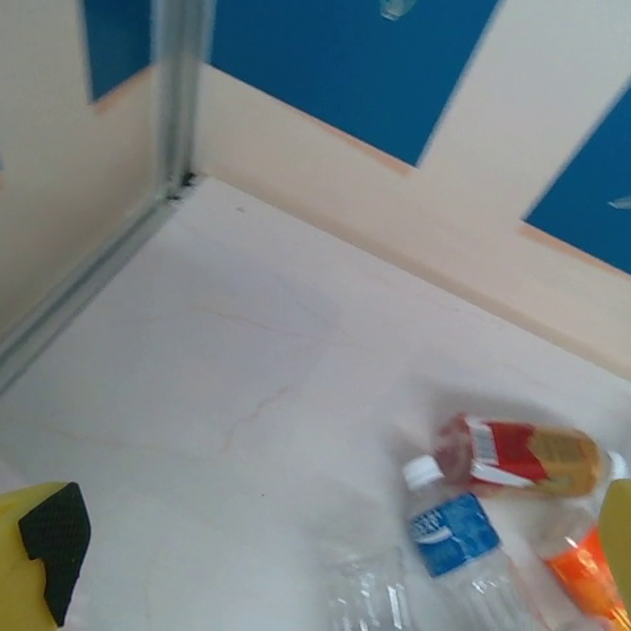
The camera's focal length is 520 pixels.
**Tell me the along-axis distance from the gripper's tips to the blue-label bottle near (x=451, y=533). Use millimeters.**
215 mm

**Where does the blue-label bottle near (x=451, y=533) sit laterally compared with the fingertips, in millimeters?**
88 mm to the right

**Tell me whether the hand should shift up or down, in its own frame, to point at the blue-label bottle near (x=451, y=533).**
down

